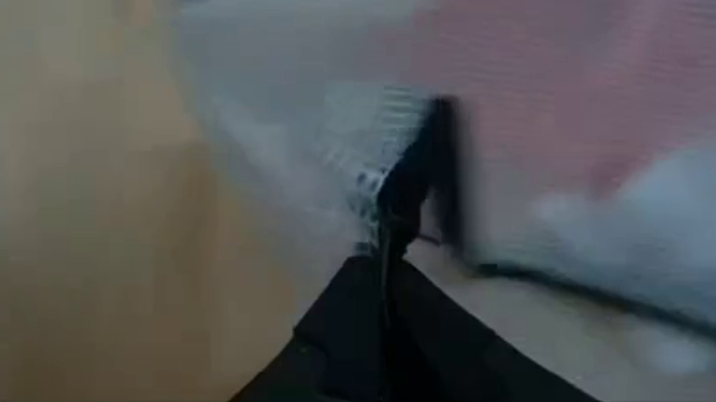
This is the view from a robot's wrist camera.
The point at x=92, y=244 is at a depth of 24.1 centimeters.
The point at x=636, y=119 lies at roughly 23.4 centimeters from the camera.
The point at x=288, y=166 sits 24.4 centimeters from the camera.
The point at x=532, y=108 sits 23.9 centimeters from the camera.
